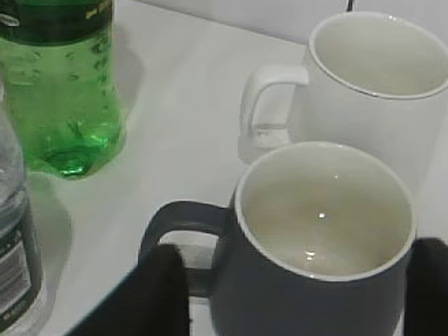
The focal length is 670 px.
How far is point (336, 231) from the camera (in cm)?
31.5
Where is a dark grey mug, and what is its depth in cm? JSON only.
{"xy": [302, 282], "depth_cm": 24.2}
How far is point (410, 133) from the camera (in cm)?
33.7
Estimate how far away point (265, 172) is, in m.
0.283
